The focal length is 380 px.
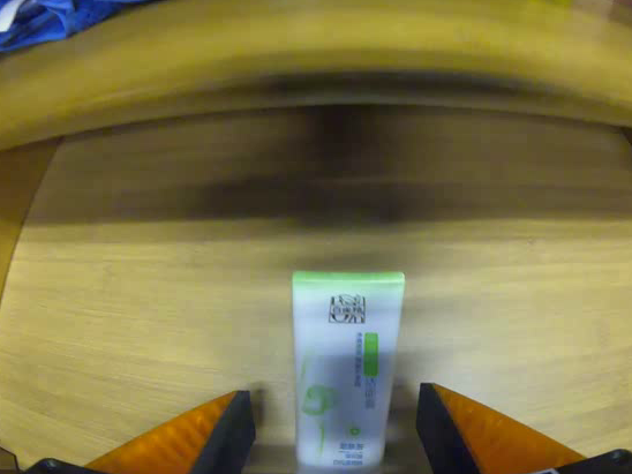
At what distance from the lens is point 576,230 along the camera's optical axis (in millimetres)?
195

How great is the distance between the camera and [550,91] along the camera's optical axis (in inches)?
3.46

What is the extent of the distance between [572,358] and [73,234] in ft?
1.064

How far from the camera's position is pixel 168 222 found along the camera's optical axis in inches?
8.67

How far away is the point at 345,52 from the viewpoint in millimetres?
98

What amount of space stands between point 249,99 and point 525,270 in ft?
0.567

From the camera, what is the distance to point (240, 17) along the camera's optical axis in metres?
0.120

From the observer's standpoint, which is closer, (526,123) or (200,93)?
(200,93)

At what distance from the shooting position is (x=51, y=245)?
22.4cm

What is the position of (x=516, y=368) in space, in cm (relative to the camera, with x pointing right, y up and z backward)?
(10.1, -7.6, -16.1)

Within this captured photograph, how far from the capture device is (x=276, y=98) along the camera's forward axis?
0.100 metres

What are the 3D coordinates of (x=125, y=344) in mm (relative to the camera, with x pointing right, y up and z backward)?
(-109, -68, -186)

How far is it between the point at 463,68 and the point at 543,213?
15.2 cm

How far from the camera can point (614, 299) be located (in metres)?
0.171

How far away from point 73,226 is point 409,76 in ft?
0.795

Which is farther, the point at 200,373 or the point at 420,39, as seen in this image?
the point at 200,373

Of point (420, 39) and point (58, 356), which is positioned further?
point (58, 356)
